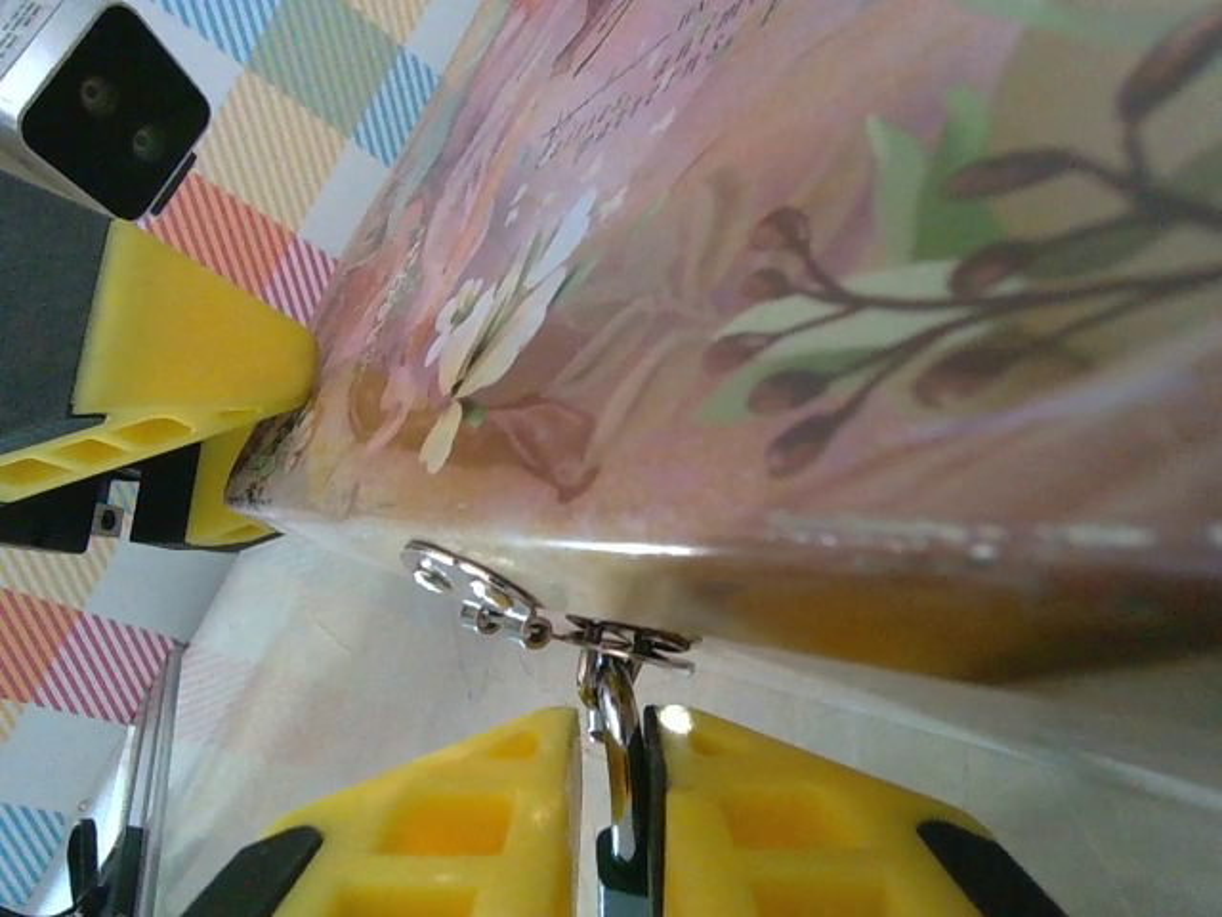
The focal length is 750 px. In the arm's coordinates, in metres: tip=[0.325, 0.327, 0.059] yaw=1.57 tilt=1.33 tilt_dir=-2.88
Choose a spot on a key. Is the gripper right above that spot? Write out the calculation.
Key: pixel (611, 711)
Where the gripper would land: (837, 826)
Gap right in the picture ≈ 0.009 m (measured in the arm's xy plane; from this camera angle, the point appears left of the landing spot)
Gap up in the picture ≈ -0.002 m
Picture right, in the arm's axes = (cos(yaw), sin(yaw)) = (cos(1.57), sin(1.57)) = (0.001, 1.000)
Picture up, in the arm's axes = (-sin(yaw), cos(yaw)) = (-1.000, 0.001)
Move = gap right × picture right + gap up × picture up = 0.009 × (0.001, 1.000) + (-0.002) × (-1.000, 0.001) = (0.002, 0.009) m
Goal = tip + move = (0.325, 0.327) + (0.002, 0.009) = (0.327, 0.336) m
Length of the move = √(0.002² + 0.009²) = 0.009 m
Lined up (within 0.02 m)? 0.009 < 0.02, so yes
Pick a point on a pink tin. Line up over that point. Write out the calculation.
Pink tin: pixel (802, 289)
Where the gripper would land: (837, 826)
Gap right in the picture ≈ 0.057 m (measured in the arm's xy plane; from this camera angle, the point appears left of the landing spot)
Gap up in the picture ≈ -0.003 m
Picture right, in the arm's axes = (cos(yaw), sin(yaw)) = (cos(1.57), sin(1.57)) = (0.001, 1.000)
Picture up, in the arm's axes = (-sin(yaw), cos(yaw)) = (-1.000, 0.001)
Move = gap right × picture right + gap up × picture up = 0.057 × (0.001, 1.000) + (-0.003) × (-1.000, 0.001) = (0.003, 0.057) m
Goal = tip + move = (0.325, 0.327) + (0.003, 0.057) = (0.328, 0.384) m
Length of the move = √(0.003² + 0.057²) = 0.057 m
Lined up already (within 0.02 m)? 0.057 ≥ 0.02, so no
